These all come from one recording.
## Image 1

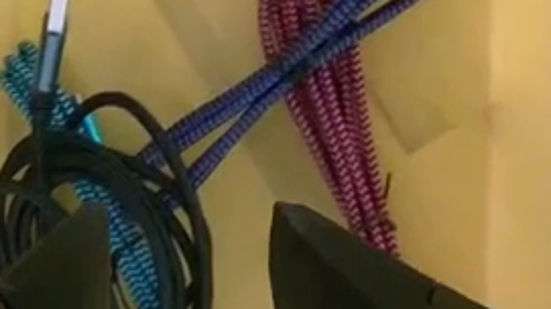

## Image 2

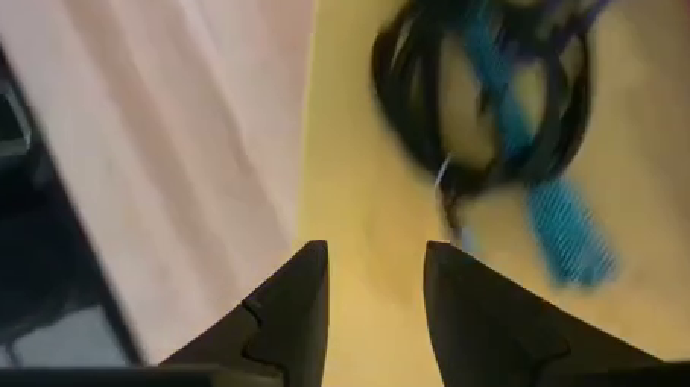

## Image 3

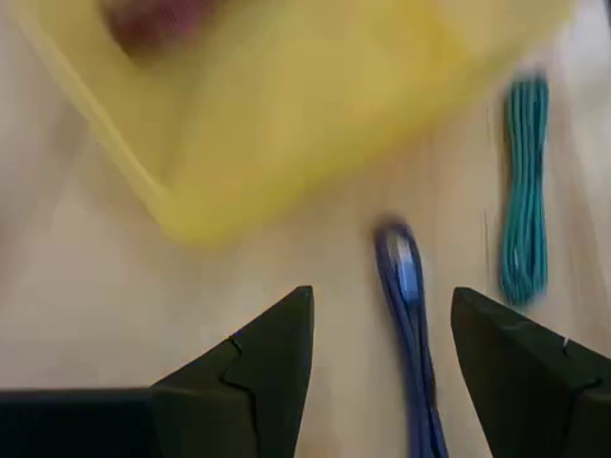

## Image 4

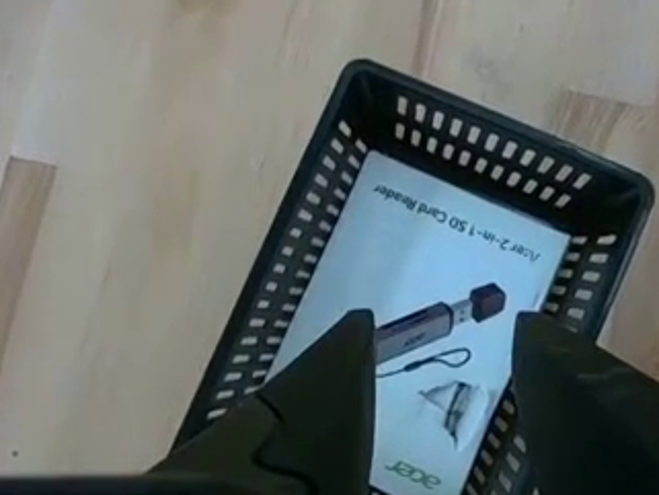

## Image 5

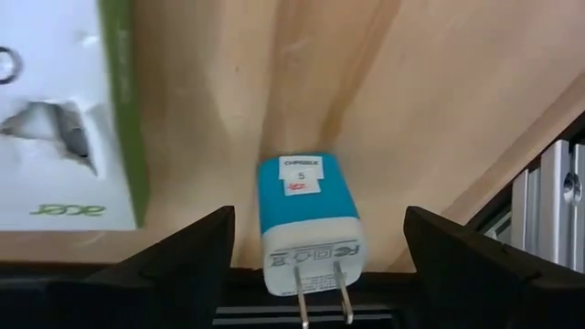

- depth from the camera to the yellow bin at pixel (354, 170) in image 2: 0.241 m
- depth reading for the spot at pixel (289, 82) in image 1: 0.202 m
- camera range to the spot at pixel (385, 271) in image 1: 0.084 m
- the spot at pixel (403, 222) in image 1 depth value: 0.230 m
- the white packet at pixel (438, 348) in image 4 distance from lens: 0.246 m
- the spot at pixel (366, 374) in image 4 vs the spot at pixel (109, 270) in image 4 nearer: the spot at pixel (366, 374) in image 4
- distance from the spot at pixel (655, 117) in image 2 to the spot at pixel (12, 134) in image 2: 0.345 m
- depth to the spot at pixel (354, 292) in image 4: 0.252 m
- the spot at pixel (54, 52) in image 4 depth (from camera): 0.297 m
